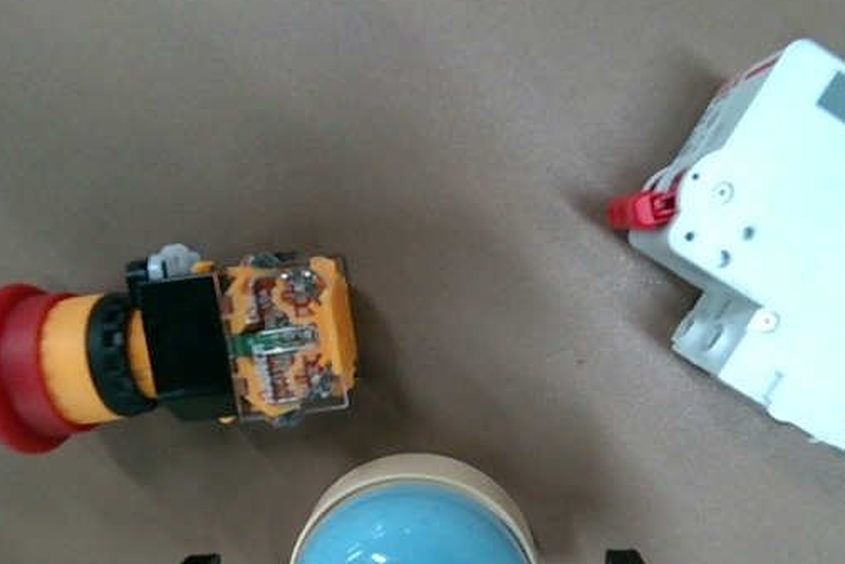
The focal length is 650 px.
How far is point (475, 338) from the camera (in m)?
0.160
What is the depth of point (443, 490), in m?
0.150
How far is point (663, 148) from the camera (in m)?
0.152
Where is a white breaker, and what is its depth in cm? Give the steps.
Pixel: (819, 205)
Edge pixels: (799, 41), (799, 425)
Size in pixels = 425 - 41 = 384 px
Physical size ≈ 7.2 cm
Distance from the camera = focal length · physical size / size in pixels = 650 · 7.2 / 384 = 12.2 cm
